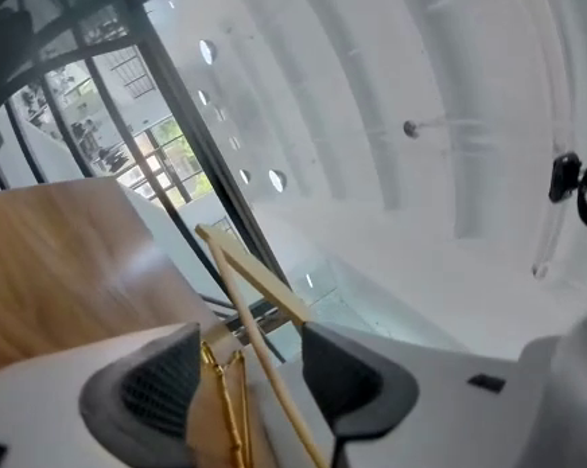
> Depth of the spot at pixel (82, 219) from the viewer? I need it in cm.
about 20.7 cm
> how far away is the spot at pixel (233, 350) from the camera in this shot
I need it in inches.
about 22.4 in
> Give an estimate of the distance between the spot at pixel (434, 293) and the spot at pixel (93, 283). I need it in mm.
about 2814 mm
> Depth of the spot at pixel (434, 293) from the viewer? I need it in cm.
about 216.9 cm
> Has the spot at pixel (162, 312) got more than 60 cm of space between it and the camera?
no
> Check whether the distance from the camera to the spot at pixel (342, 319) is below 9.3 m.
yes
